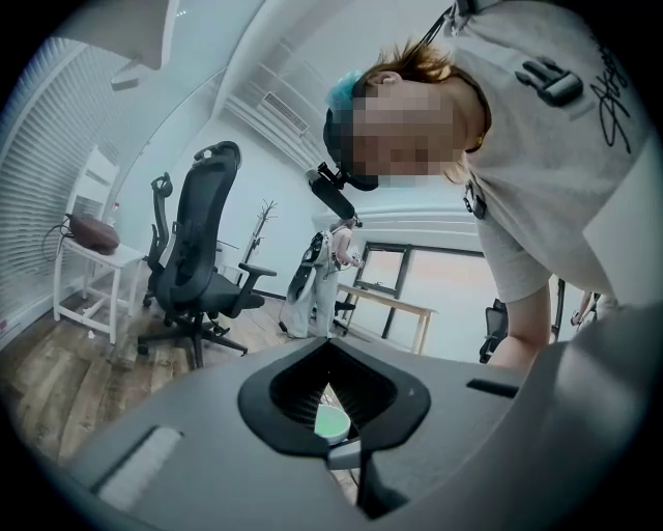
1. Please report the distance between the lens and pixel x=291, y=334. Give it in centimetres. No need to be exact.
153
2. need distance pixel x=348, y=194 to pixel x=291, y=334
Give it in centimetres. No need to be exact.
332
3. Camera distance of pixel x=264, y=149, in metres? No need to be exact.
2.48
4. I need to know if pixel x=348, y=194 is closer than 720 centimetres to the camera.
Yep.
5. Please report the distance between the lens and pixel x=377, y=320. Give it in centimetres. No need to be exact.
262
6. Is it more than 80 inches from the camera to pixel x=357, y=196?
Yep.
